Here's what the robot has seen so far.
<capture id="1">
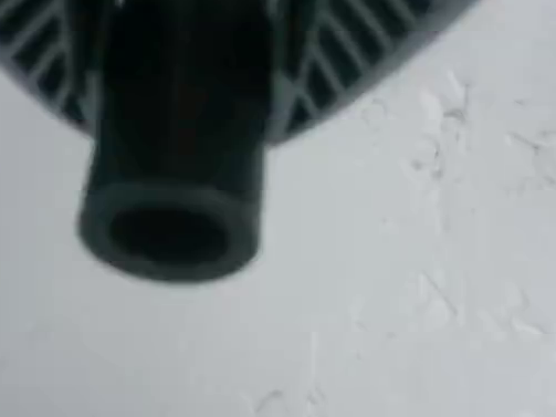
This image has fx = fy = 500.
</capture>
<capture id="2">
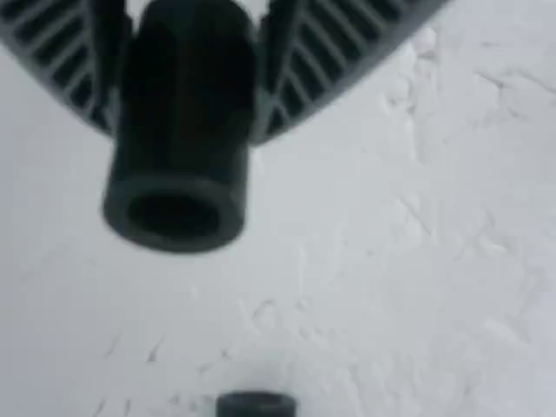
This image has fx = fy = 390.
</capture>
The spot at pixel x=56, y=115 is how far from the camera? Measured from the camera, the spot at pixel x=56, y=115 is 200 mm away.
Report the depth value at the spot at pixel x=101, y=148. The camera sees the spot at pixel x=101, y=148 at a depth of 201 mm.
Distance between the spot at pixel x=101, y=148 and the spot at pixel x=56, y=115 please The segment joining the spot at pixel x=101, y=148 and the spot at pixel x=56, y=115 has a length of 27 mm.
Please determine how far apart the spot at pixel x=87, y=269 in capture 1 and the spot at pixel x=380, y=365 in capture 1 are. Straight-line distance, the spot at pixel x=87, y=269 in capture 1 to the spot at pixel x=380, y=365 in capture 1: 139 mm.
